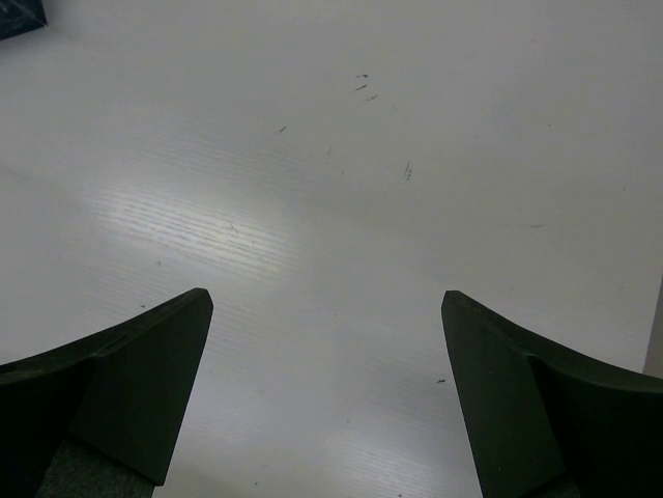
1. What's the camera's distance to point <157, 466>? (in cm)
about 10.9 cm
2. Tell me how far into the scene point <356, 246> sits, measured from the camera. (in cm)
about 34.8 cm
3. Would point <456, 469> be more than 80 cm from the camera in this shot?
nope
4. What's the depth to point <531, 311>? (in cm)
about 33.9 cm
